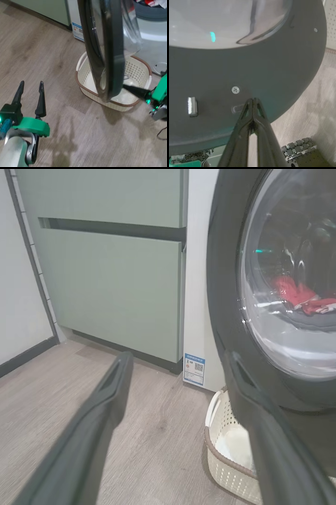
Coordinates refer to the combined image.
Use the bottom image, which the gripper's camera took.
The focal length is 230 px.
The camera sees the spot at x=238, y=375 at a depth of 3.1 inches.
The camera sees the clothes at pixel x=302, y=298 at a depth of 20.8 inches.
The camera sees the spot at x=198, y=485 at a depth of 20.9 inches.
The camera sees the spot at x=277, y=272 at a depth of 20.8 inches.
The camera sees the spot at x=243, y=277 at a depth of 20.1 inches.
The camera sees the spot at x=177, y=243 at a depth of 22.8 inches.
